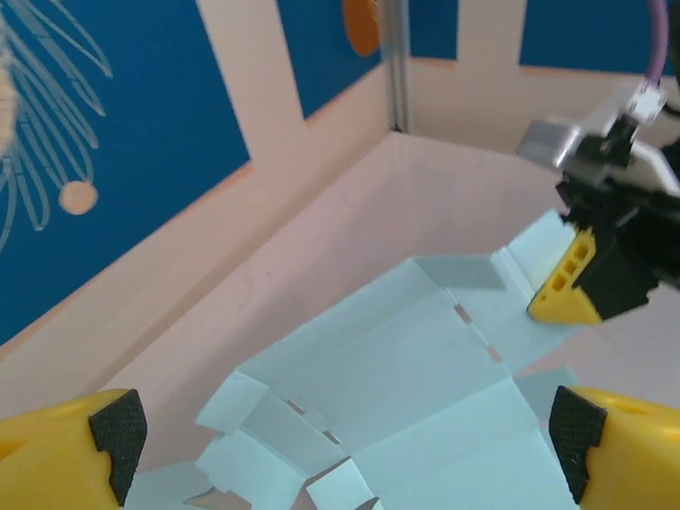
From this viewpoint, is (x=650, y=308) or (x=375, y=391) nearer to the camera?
(x=375, y=391)

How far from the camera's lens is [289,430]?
1.077ft

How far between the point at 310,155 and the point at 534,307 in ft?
1.724

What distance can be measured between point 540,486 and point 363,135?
26.86 inches

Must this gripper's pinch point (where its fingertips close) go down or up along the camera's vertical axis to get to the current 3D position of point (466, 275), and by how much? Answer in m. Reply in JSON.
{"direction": "up", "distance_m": 0.022}

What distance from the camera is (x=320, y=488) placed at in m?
0.349

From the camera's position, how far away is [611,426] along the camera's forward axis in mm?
74

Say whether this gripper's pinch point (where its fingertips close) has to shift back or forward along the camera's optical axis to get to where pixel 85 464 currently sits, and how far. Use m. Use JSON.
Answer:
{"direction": "back", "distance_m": 0.018}

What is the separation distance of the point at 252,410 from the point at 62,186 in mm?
307

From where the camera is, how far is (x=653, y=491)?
0.212ft

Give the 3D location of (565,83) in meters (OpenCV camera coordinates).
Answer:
(0.373, -0.283, 0.685)

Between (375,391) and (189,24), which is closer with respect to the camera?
(375,391)

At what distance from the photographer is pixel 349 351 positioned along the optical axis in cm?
29.1

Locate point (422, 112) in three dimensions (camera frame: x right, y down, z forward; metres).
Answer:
(0.173, -0.301, 0.883)

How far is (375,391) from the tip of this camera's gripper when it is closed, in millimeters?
231

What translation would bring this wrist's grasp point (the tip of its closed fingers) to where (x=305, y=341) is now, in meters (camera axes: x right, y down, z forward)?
(-0.025, 0.024, 0.188)

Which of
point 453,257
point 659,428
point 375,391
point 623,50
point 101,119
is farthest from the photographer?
point 623,50

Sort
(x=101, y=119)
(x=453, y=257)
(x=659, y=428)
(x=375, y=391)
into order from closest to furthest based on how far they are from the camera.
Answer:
1. (x=659, y=428)
2. (x=453, y=257)
3. (x=375, y=391)
4. (x=101, y=119)

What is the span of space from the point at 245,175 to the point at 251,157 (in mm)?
28

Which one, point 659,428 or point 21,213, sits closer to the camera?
point 659,428

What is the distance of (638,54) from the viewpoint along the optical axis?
23.87 inches

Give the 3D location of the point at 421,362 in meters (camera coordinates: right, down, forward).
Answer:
(0.058, 0.078, 0.300)

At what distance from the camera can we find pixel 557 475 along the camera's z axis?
0.300 m

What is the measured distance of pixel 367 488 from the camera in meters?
0.346

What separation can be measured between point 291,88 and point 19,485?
0.648m

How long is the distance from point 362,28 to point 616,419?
790 mm

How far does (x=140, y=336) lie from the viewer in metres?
0.553
